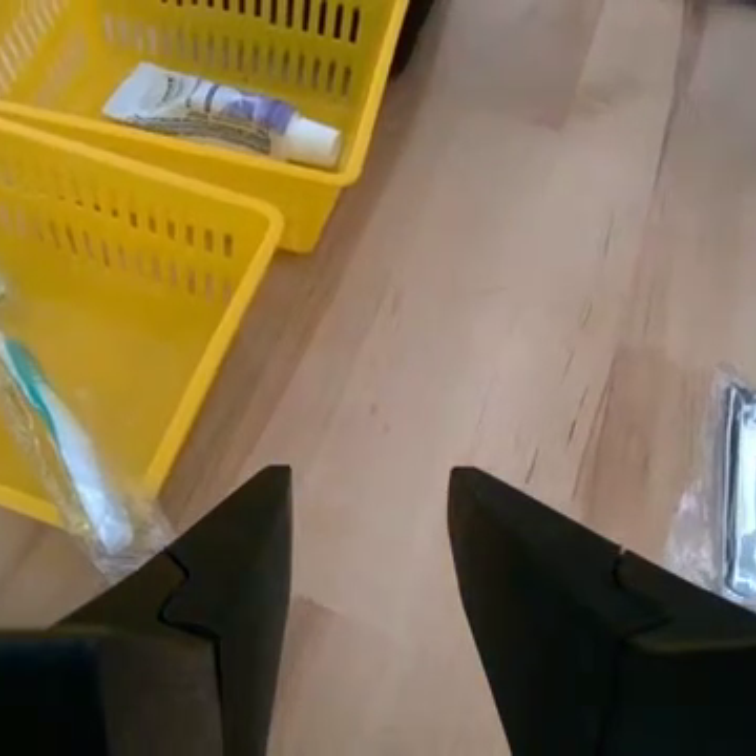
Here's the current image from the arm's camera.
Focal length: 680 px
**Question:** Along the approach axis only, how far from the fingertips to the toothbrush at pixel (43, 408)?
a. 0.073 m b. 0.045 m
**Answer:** a.

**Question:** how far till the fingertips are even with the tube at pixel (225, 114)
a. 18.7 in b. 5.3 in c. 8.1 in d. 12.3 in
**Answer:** c.

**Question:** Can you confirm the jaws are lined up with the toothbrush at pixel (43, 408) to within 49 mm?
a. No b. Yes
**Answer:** a.

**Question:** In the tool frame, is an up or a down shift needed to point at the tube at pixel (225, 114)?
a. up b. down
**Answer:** a.

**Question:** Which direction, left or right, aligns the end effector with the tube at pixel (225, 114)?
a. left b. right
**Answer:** a.

